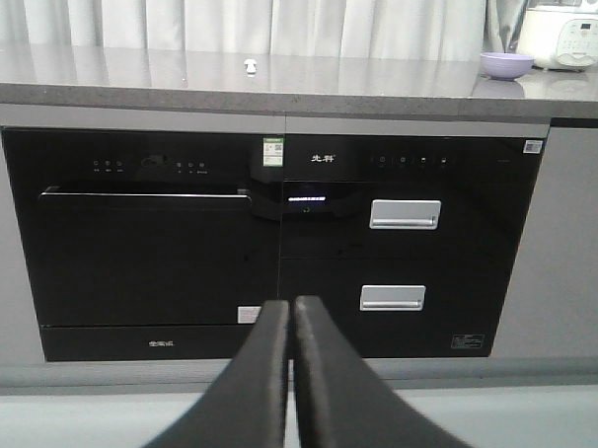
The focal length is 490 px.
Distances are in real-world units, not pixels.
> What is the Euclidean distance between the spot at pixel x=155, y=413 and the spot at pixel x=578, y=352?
~116 centimeters
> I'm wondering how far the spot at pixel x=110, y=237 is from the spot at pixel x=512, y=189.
~93 centimeters
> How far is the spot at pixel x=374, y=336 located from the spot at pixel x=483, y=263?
~34 centimeters
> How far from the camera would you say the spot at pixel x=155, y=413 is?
~128 centimeters
